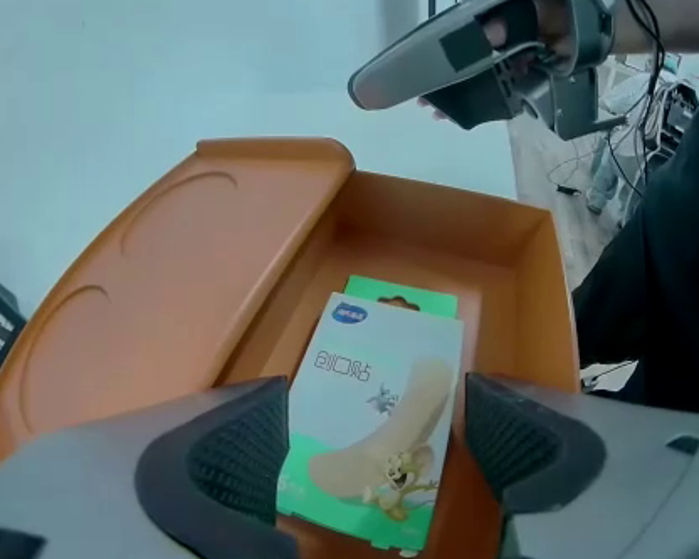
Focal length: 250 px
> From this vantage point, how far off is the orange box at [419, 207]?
Approximately 0.164m
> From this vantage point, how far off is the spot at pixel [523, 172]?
Approximately 1.513m
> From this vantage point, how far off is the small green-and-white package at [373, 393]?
Approximately 0.111m
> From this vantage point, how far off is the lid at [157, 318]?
Approximately 0.104m
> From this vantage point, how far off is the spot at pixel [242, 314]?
Approximately 0.101m
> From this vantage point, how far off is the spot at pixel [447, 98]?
Approximately 0.141m
